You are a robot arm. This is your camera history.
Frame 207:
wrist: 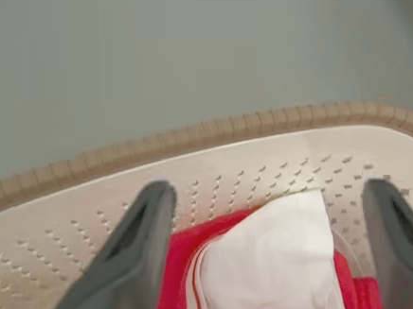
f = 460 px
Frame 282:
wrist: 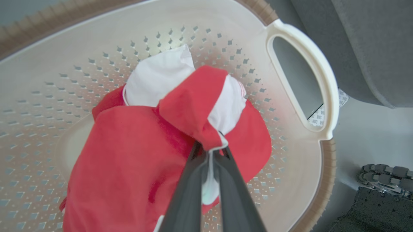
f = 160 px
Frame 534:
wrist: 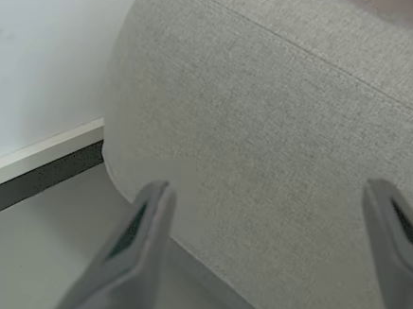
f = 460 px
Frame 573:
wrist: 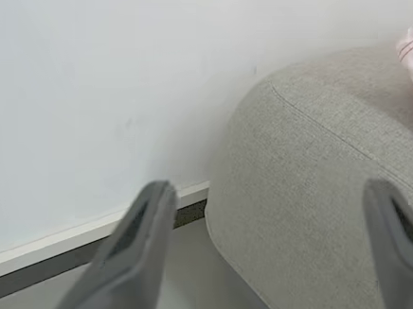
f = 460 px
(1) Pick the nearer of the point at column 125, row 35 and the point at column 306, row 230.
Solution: The point at column 306, row 230, by the look of it.
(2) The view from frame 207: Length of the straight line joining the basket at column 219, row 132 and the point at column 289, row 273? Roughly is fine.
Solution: Just about 10 centimetres.
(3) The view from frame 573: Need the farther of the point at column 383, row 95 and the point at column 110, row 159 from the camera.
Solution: The point at column 110, row 159, by depth.
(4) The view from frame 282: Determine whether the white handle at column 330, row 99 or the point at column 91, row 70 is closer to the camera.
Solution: Pretty sure it's the white handle at column 330, row 99.
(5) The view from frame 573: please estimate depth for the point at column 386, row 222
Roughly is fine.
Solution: It's roughly 9 centimetres from the lens.
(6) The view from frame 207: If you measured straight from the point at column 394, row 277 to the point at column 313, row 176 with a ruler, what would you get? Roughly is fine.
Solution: Somewhere around 19 centimetres.
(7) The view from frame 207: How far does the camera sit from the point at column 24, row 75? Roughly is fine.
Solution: About 37 centimetres.
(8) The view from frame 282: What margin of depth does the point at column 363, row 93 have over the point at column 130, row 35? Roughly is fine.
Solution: It's 11 centimetres farther away.
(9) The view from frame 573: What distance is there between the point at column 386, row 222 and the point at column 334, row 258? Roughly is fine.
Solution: I'd say 34 centimetres.
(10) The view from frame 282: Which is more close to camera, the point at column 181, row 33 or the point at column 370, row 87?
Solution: It looks like the point at column 181, row 33 is nearer.
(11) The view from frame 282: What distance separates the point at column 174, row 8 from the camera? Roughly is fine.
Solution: Close to 12 centimetres.
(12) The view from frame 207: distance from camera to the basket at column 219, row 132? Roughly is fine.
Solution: 22 centimetres.
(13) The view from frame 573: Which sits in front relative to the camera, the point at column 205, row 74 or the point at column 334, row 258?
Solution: The point at column 334, row 258.
